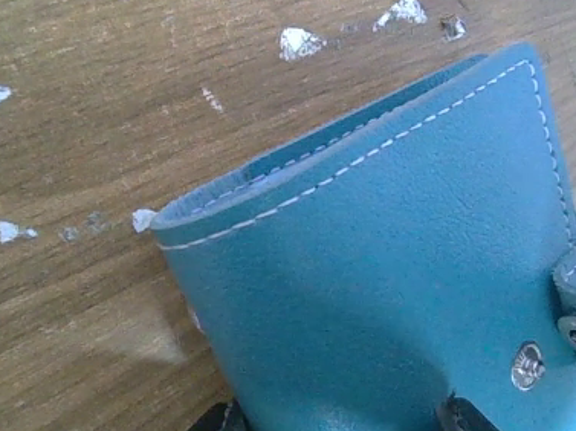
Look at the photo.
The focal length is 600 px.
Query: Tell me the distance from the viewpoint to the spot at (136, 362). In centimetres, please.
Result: Roughly 9 cm from the viewpoint.
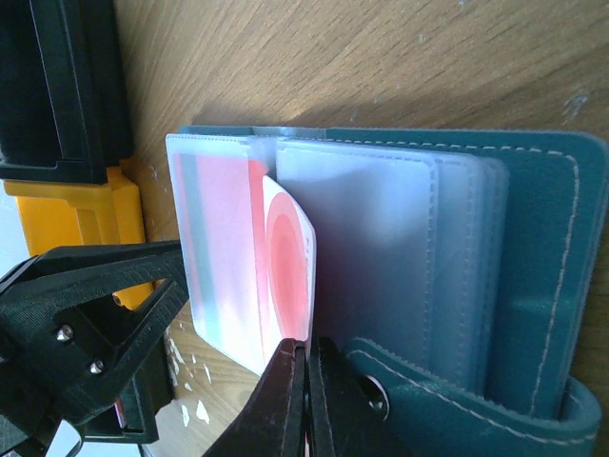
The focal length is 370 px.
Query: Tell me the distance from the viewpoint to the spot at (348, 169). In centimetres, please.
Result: Roughly 9 cm from the viewpoint.
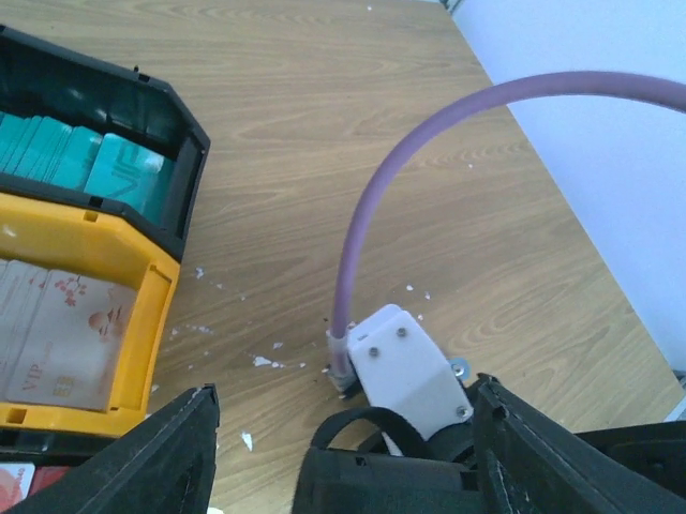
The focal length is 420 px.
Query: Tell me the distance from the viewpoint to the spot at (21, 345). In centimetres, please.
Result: Roughly 26 cm from the viewpoint.
